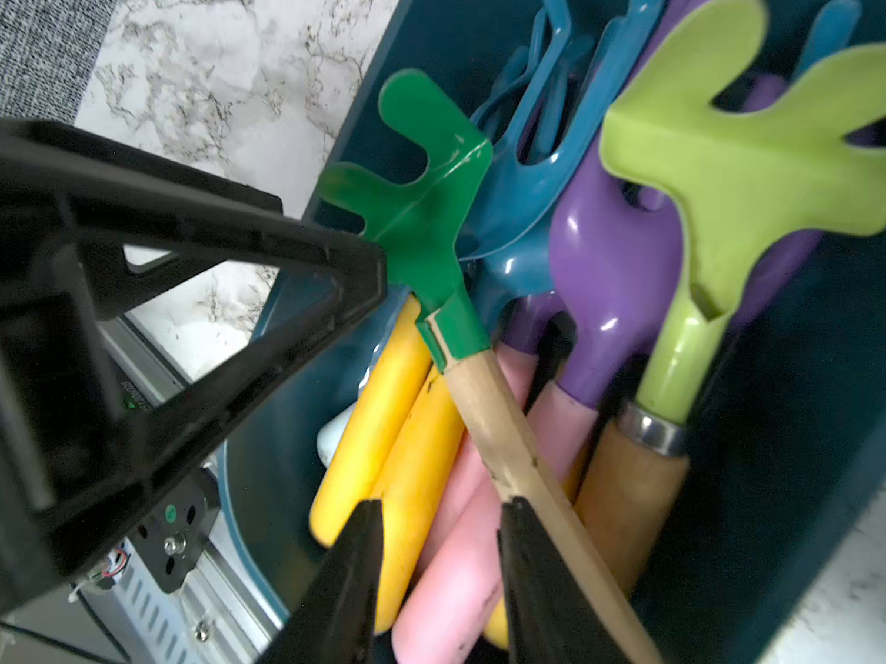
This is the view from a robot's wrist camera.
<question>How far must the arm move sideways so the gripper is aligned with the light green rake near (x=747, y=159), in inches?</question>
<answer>right: 2.9 in</answer>
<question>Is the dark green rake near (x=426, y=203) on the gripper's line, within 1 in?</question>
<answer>no</answer>
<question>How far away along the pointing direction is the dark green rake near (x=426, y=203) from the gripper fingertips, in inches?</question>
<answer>2.2 in</answer>
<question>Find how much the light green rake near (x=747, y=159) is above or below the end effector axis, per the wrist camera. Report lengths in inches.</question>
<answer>up: 2.9 in</answer>
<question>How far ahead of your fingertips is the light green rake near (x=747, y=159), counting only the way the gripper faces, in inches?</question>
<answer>1.4 in</answer>
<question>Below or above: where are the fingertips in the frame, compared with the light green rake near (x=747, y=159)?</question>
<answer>below</answer>
